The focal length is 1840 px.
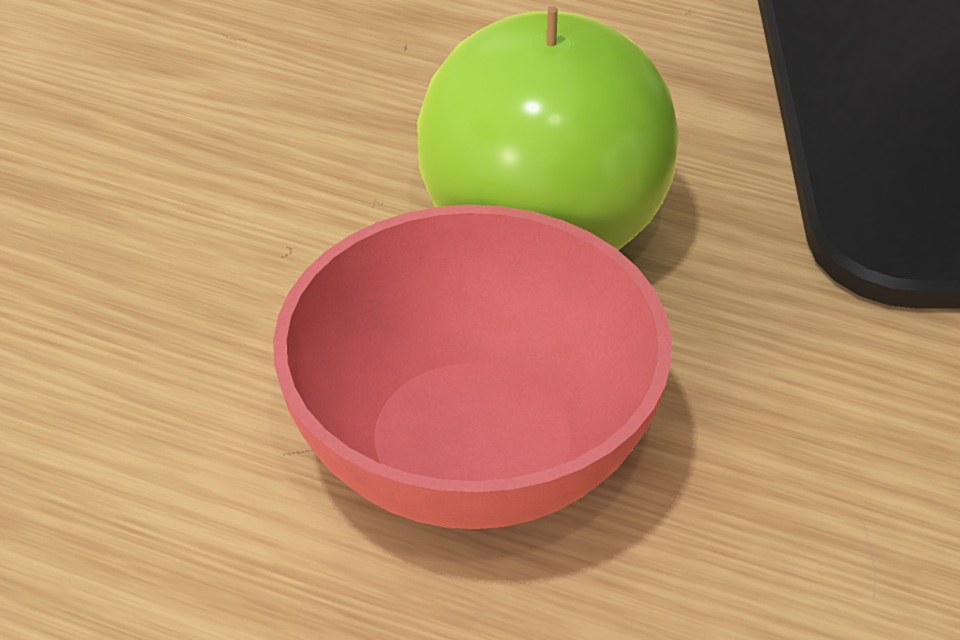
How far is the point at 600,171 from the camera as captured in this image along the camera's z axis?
0.444 metres

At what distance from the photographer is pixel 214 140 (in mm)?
521

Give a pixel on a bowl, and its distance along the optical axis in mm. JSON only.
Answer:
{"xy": [472, 363], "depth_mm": 455}

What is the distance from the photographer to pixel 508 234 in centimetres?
44.7

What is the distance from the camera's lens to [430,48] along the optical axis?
0.551m

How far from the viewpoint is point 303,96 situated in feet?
1.755

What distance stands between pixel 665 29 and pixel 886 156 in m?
0.090

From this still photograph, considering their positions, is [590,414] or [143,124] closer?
[590,414]

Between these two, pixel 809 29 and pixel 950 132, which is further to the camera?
pixel 809 29

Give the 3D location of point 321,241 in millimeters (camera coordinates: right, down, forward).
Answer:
(-42, -21, 491)

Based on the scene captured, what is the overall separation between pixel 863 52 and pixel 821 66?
1.5 cm

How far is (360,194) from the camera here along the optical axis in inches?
19.87

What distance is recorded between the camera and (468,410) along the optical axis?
0.444 meters

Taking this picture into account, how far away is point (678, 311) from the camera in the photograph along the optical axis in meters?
0.473

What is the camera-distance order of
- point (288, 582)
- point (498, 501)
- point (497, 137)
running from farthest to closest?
point (497, 137), point (288, 582), point (498, 501)

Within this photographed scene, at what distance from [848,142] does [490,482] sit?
0.578 ft

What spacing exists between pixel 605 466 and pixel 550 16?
11.6cm

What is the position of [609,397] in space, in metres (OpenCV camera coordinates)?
(0.031, 0.018, 0.435)
